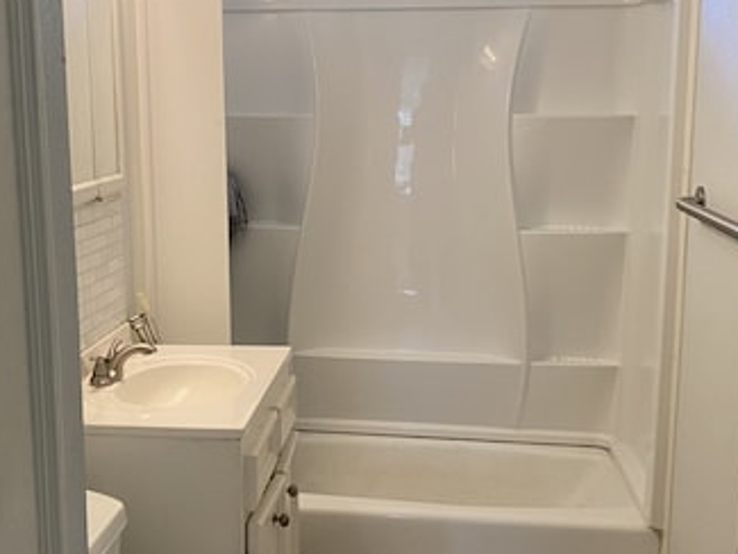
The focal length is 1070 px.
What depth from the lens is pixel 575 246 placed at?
3.71 m

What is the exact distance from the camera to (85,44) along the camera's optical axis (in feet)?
8.26

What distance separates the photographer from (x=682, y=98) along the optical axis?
2.86m

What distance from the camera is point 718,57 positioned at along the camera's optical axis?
8.38 ft

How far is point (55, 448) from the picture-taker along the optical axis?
1.04 meters

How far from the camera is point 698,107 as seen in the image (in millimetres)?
2745

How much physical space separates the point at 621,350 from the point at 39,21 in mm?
2960

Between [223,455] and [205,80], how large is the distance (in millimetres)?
1181

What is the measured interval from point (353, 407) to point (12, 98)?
9.65 feet

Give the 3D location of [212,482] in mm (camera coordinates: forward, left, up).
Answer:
(2073, 307, -403)

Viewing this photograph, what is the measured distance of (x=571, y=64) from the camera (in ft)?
12.1

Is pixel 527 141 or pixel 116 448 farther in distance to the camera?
pixel 527 141

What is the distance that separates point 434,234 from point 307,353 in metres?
0.61

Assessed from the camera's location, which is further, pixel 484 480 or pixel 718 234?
pixel 484 480

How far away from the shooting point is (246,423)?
2080 mm

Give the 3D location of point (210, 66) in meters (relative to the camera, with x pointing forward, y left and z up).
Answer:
(2.84, 0.42, 0.56)

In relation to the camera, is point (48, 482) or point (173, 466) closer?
point (48, 482)

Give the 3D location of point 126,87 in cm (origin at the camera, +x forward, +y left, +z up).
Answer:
(281, 64, 50)

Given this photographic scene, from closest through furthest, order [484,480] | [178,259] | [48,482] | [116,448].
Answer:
[48,482]
[116,448]
[178,259]
[484,480]

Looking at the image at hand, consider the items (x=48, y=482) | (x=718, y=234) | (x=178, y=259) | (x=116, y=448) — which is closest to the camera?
(x=48, y=482)

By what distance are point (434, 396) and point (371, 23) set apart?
4.25ft

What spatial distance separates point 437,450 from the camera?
3.65m

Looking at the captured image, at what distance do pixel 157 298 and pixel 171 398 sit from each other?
21.6 inches
